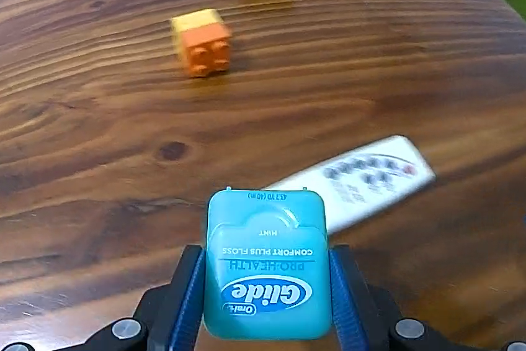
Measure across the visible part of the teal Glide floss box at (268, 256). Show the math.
Physical size ≈ 4.7 cm
Edges: (267, 339), (269, 191)
Size in the image = √((269 − 267)² + (339 − 191)²) = 148 px
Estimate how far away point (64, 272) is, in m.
0.190
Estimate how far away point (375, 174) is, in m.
0.220
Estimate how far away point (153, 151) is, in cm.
23.9
